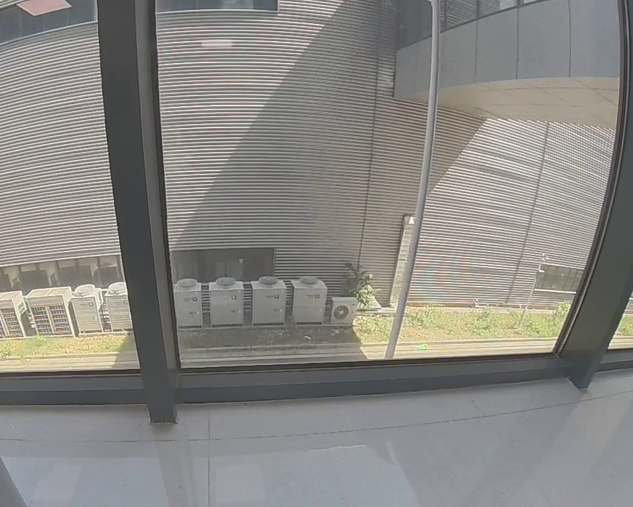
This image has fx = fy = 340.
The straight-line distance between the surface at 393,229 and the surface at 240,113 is 44.9 centimeters.
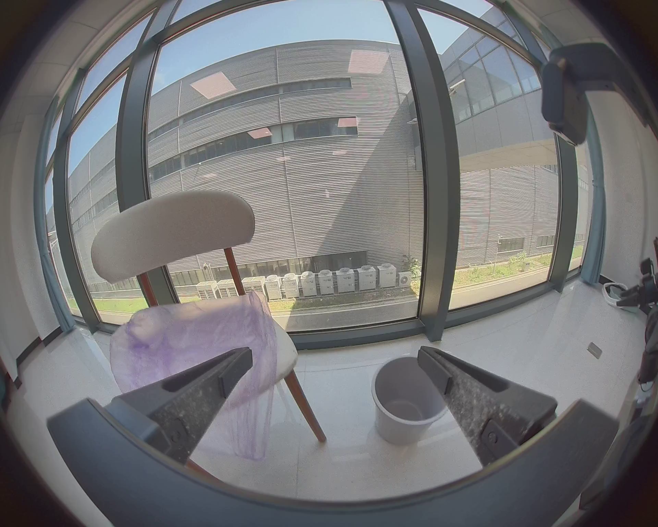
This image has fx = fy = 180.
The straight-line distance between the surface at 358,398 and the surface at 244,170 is 104.7 centimeters.
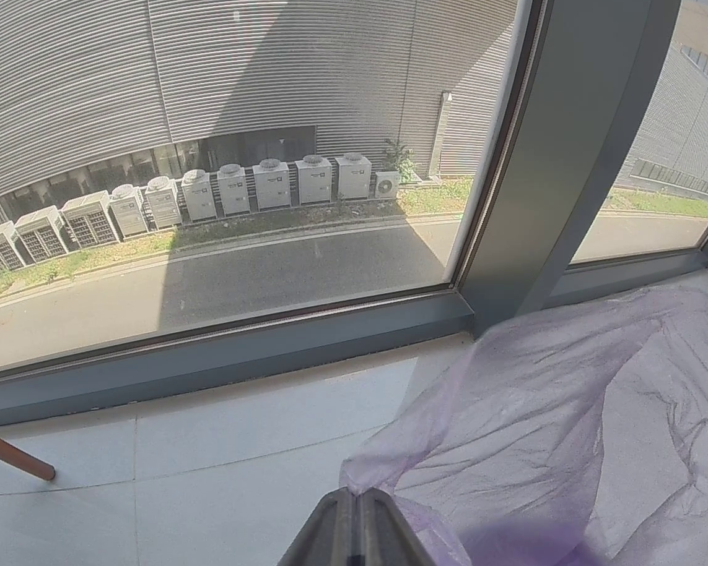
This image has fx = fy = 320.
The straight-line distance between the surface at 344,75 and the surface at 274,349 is 40.4 centimeters.
